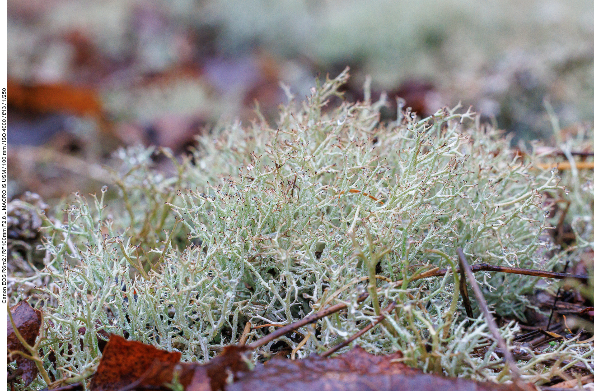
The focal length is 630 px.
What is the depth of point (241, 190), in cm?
13.5
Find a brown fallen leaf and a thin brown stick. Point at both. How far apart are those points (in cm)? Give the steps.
Brown fallen leaf: pixel (28, 333), depth ≈ 12.4 cm
Thin brown stick: pixel (503, 270), depth ≈ 12.9 cm
Gap across the image ≈ 9.6 cm
Depth gap = 12.9 - 12.4 = 0.5 cm
Straight-line distance = sqrt(gap across the image^2 + depth gap^2) = sqrt(9.6^2 + 0.5^2) = 9.6 cm
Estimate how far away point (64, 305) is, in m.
0.13
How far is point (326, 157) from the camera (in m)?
0.15
